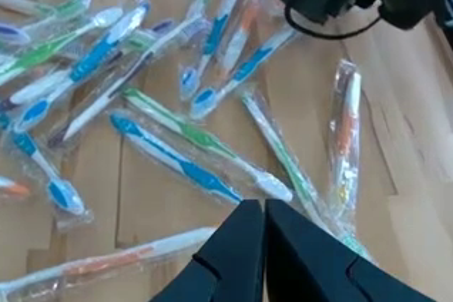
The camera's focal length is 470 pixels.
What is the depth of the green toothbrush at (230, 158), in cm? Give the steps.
Actual span: about 16.4 cm
Edge pixels: (127, 90), (291, 198)
Span in the image = sqrt((291 - 127)^2 + (198 - 90)^2) = 196 px
Distance = focal length * actual span / span in the image = 470 * 16.4 / 196 = 39.3 cm
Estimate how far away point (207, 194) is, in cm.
35.5
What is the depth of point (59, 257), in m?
0.311
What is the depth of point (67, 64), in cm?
39.7
